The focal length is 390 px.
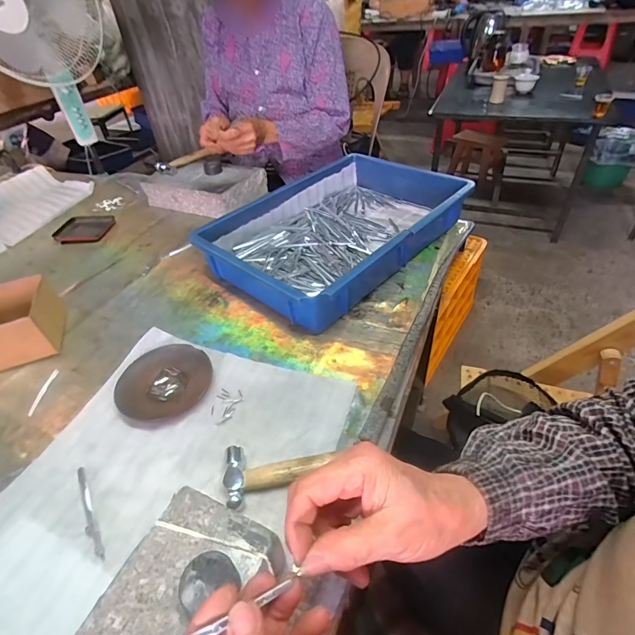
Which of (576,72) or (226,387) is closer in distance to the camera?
(226,387)

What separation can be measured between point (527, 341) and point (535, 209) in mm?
1045

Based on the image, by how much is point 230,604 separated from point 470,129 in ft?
7.805

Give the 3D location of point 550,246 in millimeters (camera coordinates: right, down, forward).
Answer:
(954, -291, 1608)

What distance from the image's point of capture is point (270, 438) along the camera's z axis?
17.20 inches

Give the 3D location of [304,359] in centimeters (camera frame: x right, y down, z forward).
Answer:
(-1.8, 5.6, 52.0)

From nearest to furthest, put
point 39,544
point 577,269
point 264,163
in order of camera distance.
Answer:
point 39,544, point 264,163, point 577,269

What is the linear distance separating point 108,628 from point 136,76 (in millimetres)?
1995

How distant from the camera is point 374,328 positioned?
0.553m

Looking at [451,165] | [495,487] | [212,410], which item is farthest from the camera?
[451,165]

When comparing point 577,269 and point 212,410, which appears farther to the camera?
point 577,269

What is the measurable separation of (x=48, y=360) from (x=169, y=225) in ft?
1.278

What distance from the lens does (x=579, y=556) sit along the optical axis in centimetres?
30.0

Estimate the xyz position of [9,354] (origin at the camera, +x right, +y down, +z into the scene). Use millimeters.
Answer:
(-409, 49, 522)

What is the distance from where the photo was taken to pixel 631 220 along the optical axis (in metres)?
1.779

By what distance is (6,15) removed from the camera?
96.7cm

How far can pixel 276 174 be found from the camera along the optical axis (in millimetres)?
1029

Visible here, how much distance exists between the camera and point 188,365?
510mm

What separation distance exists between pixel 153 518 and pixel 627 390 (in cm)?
43.2

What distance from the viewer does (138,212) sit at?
90.9cm

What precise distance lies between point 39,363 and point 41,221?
1.421ft

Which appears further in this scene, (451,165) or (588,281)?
(451,165)

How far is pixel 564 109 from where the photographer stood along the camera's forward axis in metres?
1.349
